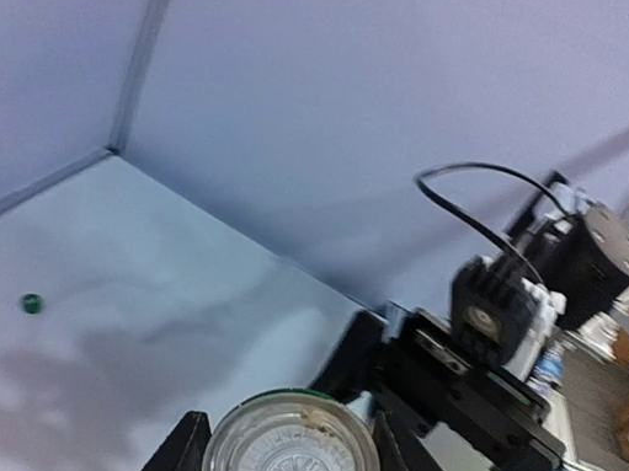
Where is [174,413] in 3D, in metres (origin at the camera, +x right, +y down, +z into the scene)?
(-0.183, 0.240, 0.502)

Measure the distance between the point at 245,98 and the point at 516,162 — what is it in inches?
20.94

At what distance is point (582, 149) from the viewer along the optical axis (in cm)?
65.5

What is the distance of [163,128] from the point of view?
863 millimetres

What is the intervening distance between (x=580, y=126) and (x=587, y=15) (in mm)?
200

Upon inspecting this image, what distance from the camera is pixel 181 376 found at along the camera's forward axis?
552 millimetres

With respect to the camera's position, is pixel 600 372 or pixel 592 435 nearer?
pixel 592 435

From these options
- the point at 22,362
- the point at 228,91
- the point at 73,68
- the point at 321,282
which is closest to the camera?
the point at 22,362

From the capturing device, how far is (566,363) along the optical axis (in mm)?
2751

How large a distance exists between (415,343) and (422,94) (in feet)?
1.889

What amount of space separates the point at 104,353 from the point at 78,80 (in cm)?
49.5

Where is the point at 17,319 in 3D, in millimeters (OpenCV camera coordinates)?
(-410, 122, 474)

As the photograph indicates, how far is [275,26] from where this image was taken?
704 millimetres

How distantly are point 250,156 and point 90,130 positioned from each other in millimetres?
354

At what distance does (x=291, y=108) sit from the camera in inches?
30.37

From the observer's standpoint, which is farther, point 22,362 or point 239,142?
point 239,142

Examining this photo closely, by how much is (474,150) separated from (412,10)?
273 millimetres

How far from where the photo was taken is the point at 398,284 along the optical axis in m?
0.888

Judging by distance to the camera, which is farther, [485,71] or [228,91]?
[228,91]

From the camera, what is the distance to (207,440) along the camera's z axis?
0.078m

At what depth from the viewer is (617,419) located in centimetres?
242.8

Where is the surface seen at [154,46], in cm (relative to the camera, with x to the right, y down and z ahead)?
(-33.6, -40.0, 77.7)

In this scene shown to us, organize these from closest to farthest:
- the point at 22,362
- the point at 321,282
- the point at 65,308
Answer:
the point at 22,362
the point at 65,308
the point at 321,282
